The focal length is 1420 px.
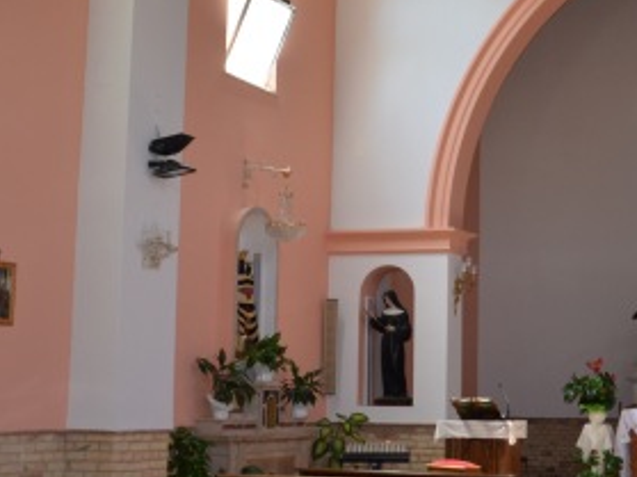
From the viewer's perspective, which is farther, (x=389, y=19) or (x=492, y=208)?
(x=492, y=208)

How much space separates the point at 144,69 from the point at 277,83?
2818 millimetres

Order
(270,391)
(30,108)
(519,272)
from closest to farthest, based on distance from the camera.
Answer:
(30,108) → (270,391) → (519,272)

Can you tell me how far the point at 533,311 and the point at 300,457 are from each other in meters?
5.67

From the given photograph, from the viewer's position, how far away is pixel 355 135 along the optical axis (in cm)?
1494

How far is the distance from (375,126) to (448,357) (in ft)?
8.29

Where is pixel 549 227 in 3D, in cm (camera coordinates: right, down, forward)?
(303, -15, 1847)

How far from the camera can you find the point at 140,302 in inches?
436

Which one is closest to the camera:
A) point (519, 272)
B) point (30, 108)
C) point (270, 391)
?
point (30, 108)

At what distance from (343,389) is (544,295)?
15.3 ft

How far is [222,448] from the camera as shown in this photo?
12111mm

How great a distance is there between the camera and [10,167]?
10.4 metres

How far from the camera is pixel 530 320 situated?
18278 millimetres

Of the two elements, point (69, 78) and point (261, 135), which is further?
point (261, 135)

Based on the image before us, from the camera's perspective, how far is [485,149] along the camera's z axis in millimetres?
18943

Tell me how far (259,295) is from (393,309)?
1698 mm

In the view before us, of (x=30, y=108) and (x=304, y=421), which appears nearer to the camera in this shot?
(x=30, y=108)

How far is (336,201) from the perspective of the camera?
14.9 m

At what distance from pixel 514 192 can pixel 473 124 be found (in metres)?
4.35

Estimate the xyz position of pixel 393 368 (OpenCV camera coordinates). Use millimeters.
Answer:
(778, 1333, 14566)

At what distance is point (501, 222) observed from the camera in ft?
61.4

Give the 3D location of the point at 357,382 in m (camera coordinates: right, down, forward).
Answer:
(0.40, 1.47, 14.59)

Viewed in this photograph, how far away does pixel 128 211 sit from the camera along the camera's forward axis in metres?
11.0
